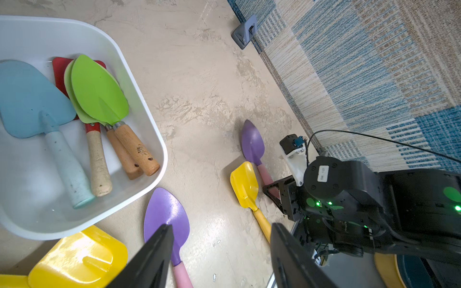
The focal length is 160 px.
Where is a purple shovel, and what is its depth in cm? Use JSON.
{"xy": [252, 139], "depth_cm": 41.1}
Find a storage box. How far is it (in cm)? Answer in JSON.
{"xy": [39, 215], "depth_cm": 19.5}
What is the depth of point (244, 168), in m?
0.360
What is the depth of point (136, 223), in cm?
24.5
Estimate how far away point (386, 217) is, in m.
0.186
